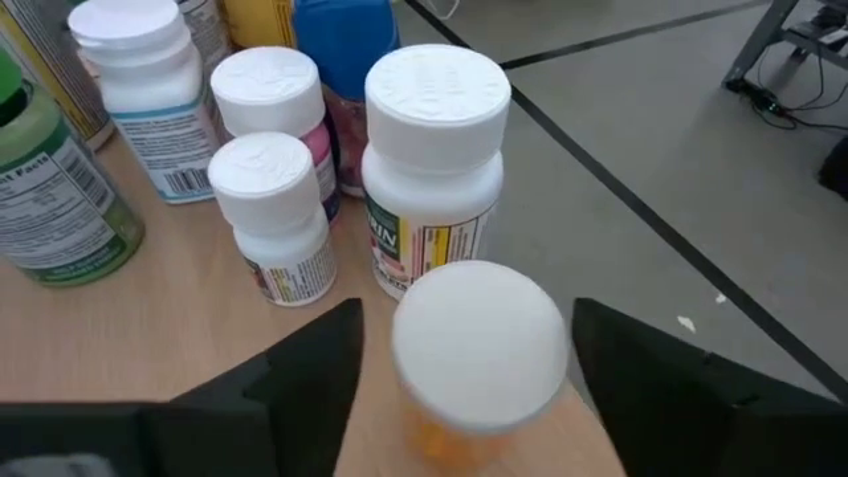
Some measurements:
Of the white cap at pixel (481,343) and the white bottle at pixel (130,32), how many sit further left in the photo than the white bottle at pixel (130,32): none or one? -> none
If arms enter from the left and right edges of the photo and the nearer arm always does the grasp, should the left arm take the white bottle at pixel (130,32)? -> yes
Reading the photo as a north-up map, which of the white bottle at pixel (130,32) or the white cap at pixel (481,343) would you reach first when walking in from its northern edge? -> the white bottle
